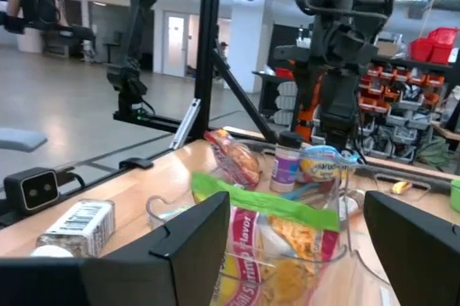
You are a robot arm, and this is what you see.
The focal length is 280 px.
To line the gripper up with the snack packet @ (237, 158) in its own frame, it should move 68 mm to the left and 119 mm down.
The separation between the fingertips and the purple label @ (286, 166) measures 383 mm.
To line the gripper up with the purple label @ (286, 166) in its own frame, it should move 19 mm to the right and 136 mm down.
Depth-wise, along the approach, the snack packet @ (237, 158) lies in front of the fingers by 354 mm.
